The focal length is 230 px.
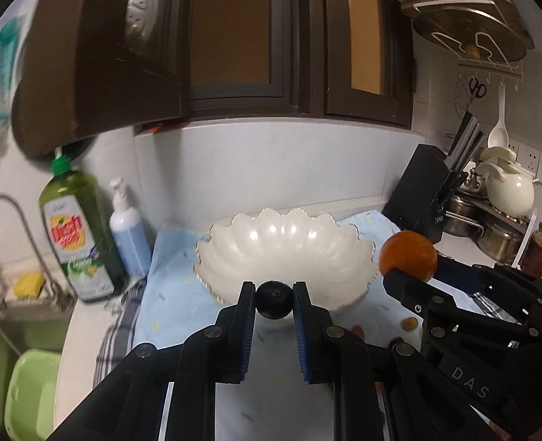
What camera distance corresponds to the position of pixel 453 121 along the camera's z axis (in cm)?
51.2

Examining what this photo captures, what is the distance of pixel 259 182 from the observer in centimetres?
46.2

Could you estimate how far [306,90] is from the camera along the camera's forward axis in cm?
48.9

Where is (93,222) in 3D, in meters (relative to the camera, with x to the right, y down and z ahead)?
(-0.270, -0.001, 0.275)

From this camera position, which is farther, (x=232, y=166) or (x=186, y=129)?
(x=232, y=166)

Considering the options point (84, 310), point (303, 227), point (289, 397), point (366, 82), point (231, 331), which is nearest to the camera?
point (231, 331)

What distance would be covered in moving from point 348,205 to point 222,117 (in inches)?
14.41

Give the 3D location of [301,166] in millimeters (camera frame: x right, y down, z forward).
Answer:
(65, -114, 479)

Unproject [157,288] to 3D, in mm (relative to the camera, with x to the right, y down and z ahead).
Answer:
(-196, 115, 350)

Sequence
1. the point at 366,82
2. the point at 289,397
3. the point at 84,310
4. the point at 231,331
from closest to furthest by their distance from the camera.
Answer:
1. the point at 231,331
2. the point at 289,397
3. the point at 84,310
4. the point at 366,82

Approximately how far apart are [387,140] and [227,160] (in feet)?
1.377

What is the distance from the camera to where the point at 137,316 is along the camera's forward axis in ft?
0.938

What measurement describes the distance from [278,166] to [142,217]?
28.9 cm

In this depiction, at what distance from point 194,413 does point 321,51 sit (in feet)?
2.023

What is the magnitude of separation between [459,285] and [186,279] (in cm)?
38.7

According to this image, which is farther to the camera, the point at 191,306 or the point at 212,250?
the point at 212,250

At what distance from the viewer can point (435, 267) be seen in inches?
5.14

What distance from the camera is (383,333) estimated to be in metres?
0.270

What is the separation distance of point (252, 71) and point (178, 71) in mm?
255

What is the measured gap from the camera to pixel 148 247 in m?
0.378

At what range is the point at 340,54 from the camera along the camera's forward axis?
44.8 centimetres

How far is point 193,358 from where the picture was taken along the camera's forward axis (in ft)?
0.188

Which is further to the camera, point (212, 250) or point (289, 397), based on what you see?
point (212, 250)
